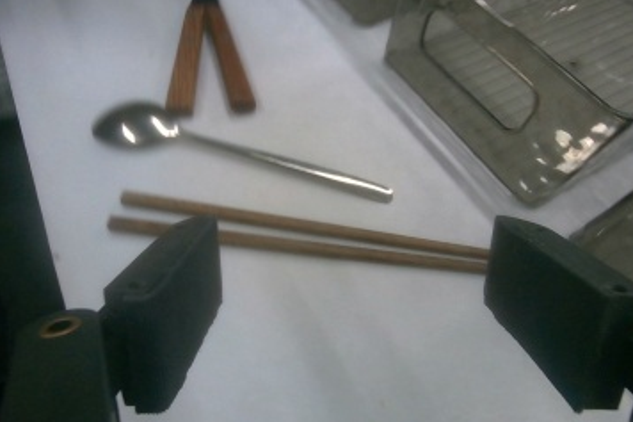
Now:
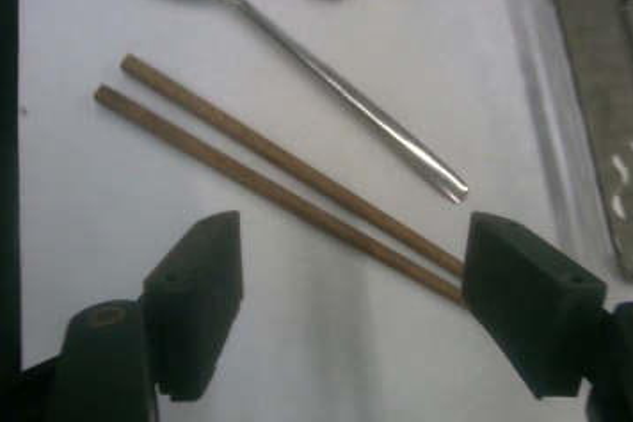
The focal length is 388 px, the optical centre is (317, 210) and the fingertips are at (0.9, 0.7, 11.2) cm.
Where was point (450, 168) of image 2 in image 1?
[373, 182]
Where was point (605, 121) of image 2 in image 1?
[458, 118]
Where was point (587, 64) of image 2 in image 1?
[430, 91]
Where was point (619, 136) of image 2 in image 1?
[471, 122]
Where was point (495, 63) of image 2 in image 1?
[371, 111]
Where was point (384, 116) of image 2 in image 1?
[313, 166]
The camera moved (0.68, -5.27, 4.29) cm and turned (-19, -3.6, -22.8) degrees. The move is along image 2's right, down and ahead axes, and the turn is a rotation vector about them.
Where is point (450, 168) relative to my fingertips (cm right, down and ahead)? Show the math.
Match in image 1: (373, 182)
Lens distortion: small
With the camera's turn undone = (373, 182) rotated by (19, 3.6, 22.8) degrees = (437, 79)
Shift in y = 79 − 168 = -89 px
Pixels from centre = 79 − 210 = -131 px
Depth = (focal length × move down − pixels from centre × move ahead) / shift = (388 × (-5.27) − (-131) × 4.29) / (-89) = (-2044.76 − (-561.99)) / (-89) = -1482.77 / (-89) = 16.7 cm
Right of the camera = (x − centre x) × depth / focal length = (450 − 317) × 16.7 / 388 = 5.7 cm
Down from the camera = (y − centre y) × depth / focal length = (168 − 210) × 16.7 / 388 = -1.8 cm
From the fingertips = (right, down, depth) − fingertips = (5.7, -1.8, 16.7) − (0.9, 0.7, 11.2) = (4.8, -2.5, 5.5) cm
Between the fingers? no
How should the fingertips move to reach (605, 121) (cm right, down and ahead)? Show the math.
Match in image 1: (458, 118)
Lens distortion: small
With the camera's turn undone = (458, 118) rotated by (19, 3.6, 22.8) degrees = (561, 45)
Shift in y = 45 − 121 = -76 px
Pixels from centre = 45 − 210 = -165 px
Depth = (focal length × move down − pixels from centre × move ahead) / shift = (388 × (-5.27) − (-165) × 4.29) / (-76) = (-2044.76 − (-707.85)) / (-76) = -1336.91 / (-76) = 17.6 cm
Right of the camera = (x − centre x) × depth / focal length = (605 − 317) × 17.6 / 388 = 13.1 cm
Down from the camera = (y − centre y) × depth / focal length = (121 − 210) × 17.6 / 388 = -4.0 cm
From the fingertips = (right, down, depth) − fingertips = (13.1, -4.0, 17.6) − (0.9, 0.7, 11.2) = (12.2, -4.7, 6.4) cm
Between the fingers? no
